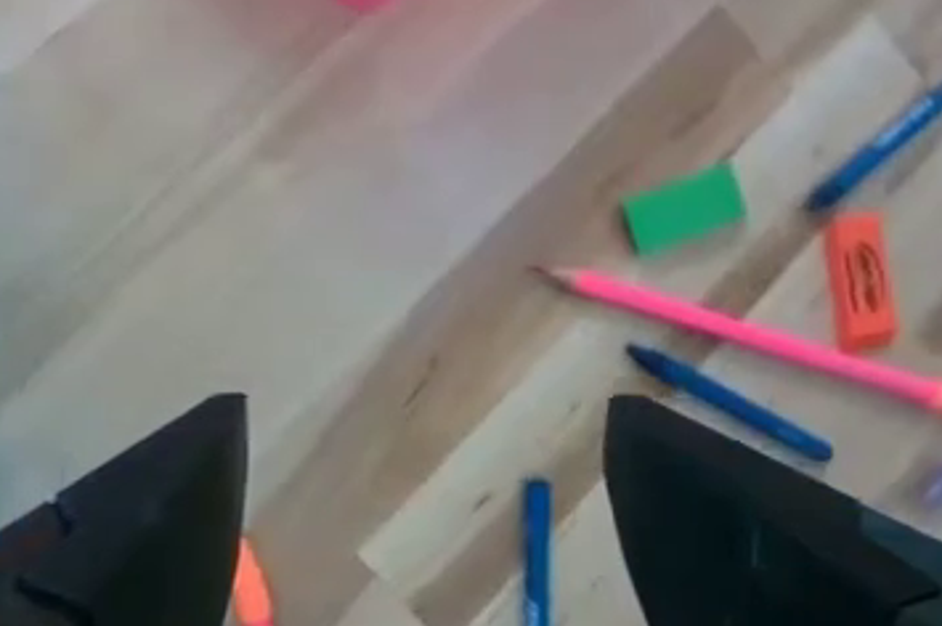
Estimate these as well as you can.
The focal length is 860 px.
Question: Suppose a hand presses on the camera-view left side of the blue crayon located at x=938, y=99 and shoves it sideways; will the blue crayon go toward the gripper or away from the gripper?
Answer: away from the gripper

Question: Suppose the blue crayon gets nudged to the left in the picture; would it end up more centred?
Answer: yes

